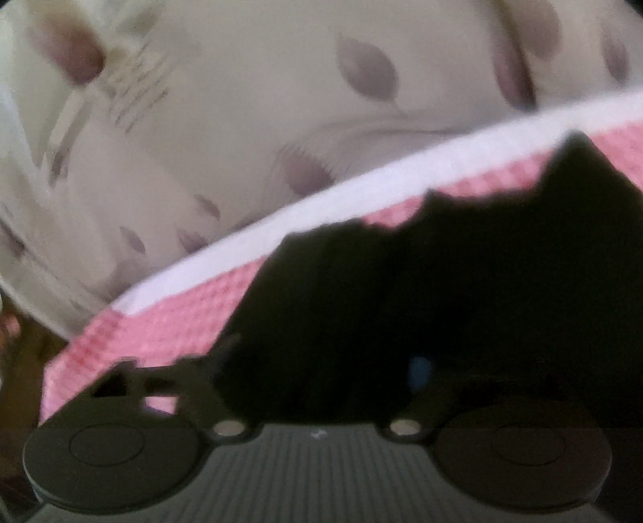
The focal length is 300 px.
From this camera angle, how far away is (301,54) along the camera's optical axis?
0.25 m

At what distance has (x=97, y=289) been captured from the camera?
1.836 feet

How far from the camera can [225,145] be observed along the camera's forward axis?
33.4 centimetres

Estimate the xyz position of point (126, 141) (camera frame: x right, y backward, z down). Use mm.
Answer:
(-279, -341, -182)

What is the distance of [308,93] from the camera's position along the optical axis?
0.28m

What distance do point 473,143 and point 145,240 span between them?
55.5 cm

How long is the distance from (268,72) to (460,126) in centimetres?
21.6

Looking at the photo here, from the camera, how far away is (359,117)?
298mm

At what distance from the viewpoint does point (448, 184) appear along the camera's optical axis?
0.773ft

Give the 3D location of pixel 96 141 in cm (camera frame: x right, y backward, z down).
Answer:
(-34.6, -34.1, -19.5)

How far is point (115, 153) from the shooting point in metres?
0.36

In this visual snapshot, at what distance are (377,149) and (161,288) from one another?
43.6 centimetres

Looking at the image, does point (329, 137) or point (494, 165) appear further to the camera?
point (329, 137)

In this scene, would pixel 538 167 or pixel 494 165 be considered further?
pixel 494 165

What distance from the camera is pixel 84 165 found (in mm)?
374

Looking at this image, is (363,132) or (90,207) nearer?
(363,132)

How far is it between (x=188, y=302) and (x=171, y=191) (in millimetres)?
171
